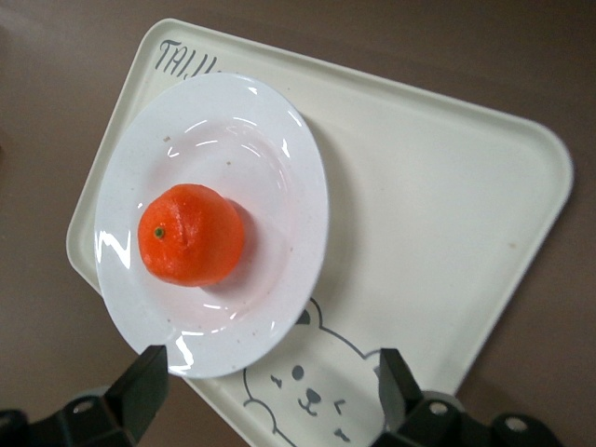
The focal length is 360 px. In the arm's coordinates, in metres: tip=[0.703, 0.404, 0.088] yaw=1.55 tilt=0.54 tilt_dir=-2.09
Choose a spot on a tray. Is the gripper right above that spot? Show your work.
Tray: pixel (448, 205)
Where the gripper would land: (342, 329)
Error right in the picture ≈ 0.069 m
Error up in the picture ≈ 0.076 m
Picture right, in the arm's axes = (cos(yaw), sin(yaw)) = (cos(1.55), sin(1.55)) = (0.021, 1.000)
Picture up, in the arm's axes = (-sin(yaw), cos(yaw)) = (-1.000, 0.021)
Move = error right · picture right + error up · picture up = 0.069 · (0.021, 1.000) + 0.076 · (-1.000, 0.021) = (-0.075, 0.071) m
Goal = tip + move = (0.703, 0.404) + (-0.075, 0.071) = (0.628, 0.475) m
Distance to move = √((-0.075)² + 0.071²) = 0.103 m
Lined up (within 0.02 m)? 0.103 ≥ 0.02, so no
